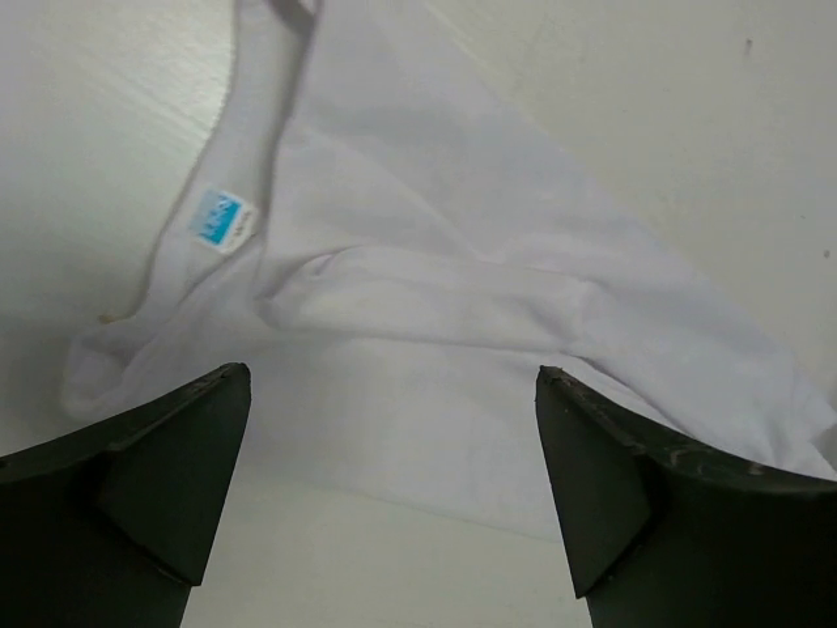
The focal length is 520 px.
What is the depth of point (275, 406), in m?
0.252
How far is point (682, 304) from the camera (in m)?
0.361
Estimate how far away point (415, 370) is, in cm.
28.1
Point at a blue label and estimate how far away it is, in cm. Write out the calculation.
Location: (219, 209)
Opposite edges: (204, 238), (226, 195)
Size in pixels = √((226 − 204)² + (238 − 195)²) = 48 px
Physical size ≈ 2.1 cm
Distance = focal length × physical size ÷ size in pixels = 520 × 2.1 ÷ 48 = 22.8 cm
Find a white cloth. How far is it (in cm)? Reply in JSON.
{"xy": [434, 255], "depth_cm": 26.9}
